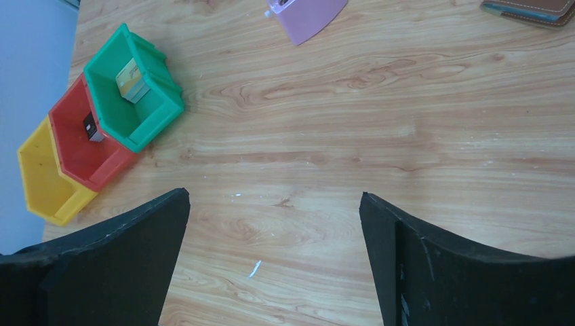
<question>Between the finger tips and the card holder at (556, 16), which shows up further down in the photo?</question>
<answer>the finger tips</answer>
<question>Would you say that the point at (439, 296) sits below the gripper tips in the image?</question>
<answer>yes</answer>
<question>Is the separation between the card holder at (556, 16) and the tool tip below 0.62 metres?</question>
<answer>yes</answer>
